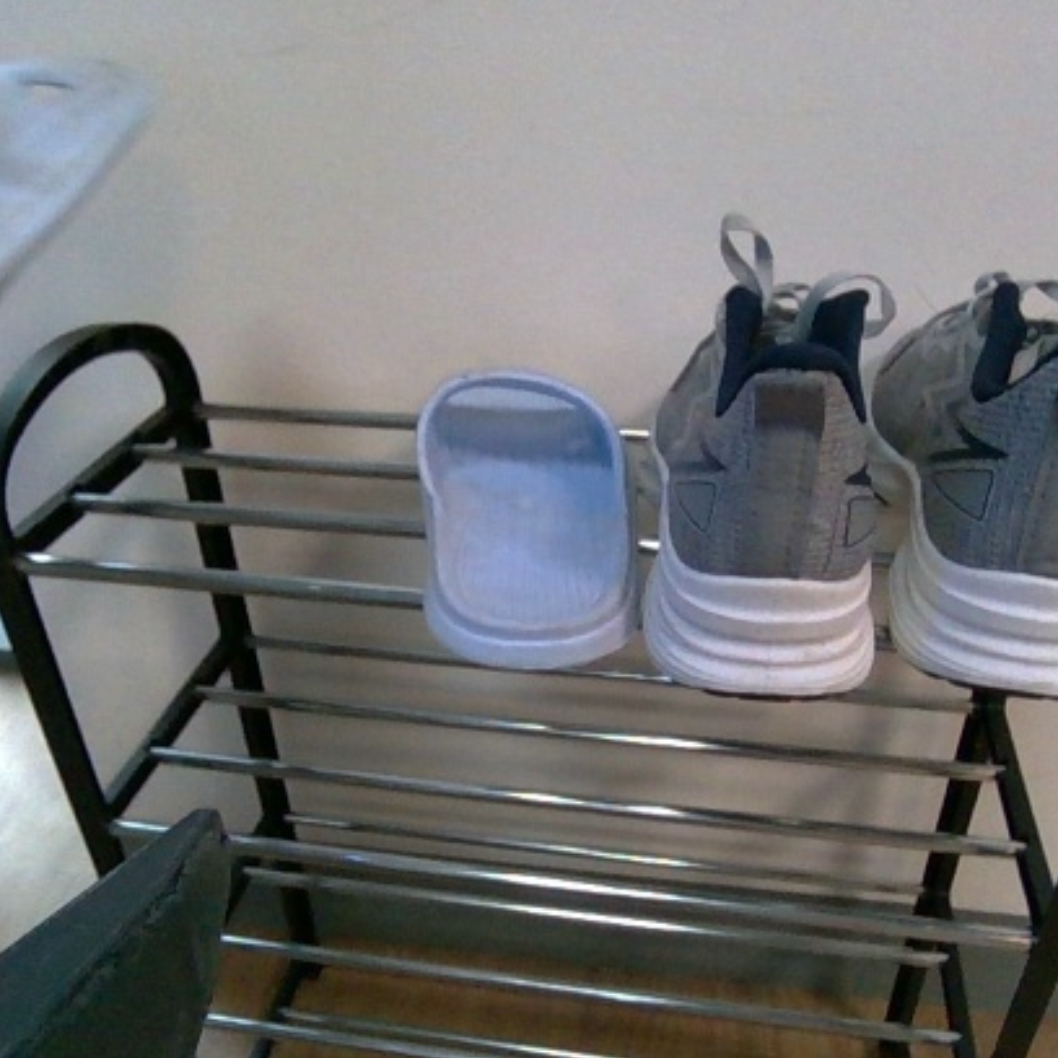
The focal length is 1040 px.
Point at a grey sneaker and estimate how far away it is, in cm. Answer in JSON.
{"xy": [1007, 421], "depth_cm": 31.9}
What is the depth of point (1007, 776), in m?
0.555
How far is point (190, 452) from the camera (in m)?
0.524
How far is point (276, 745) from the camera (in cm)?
71.7
